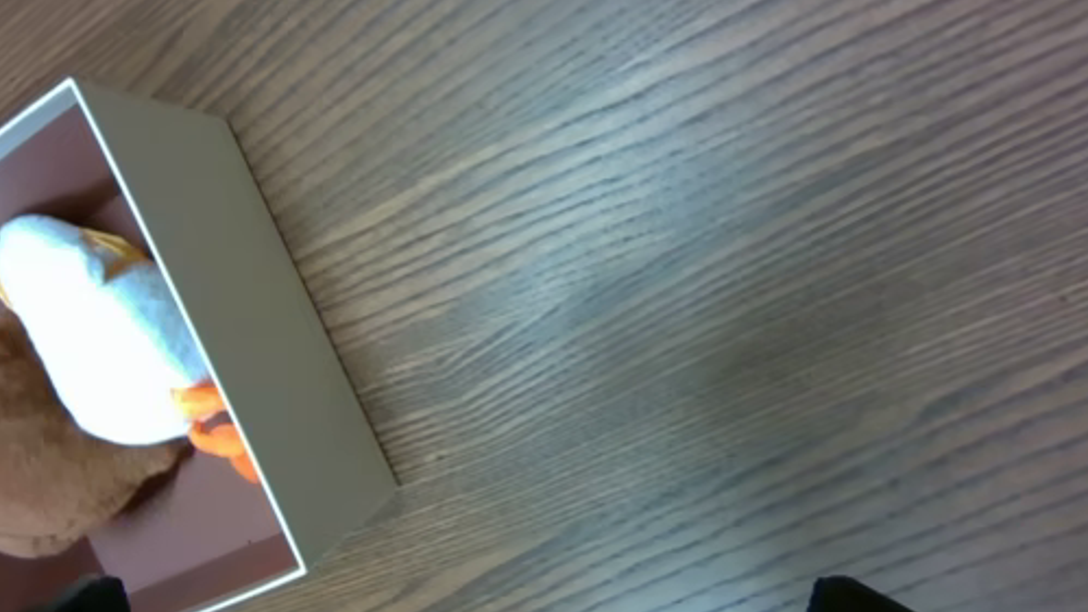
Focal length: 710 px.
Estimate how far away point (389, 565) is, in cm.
33.9
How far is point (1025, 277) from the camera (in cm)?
24.7
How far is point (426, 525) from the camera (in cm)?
33.0
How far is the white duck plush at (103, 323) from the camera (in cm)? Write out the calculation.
True size: about 11.3 cm
Opposite edges: (39, 216), (172, 438)
Size in the image = sqrt((172 - 39)^2 + (438 - 216)^2) = 259 px
Depth = focal length * true size / size in the image = 710 * 11.3 / 259 = 31.0 cm
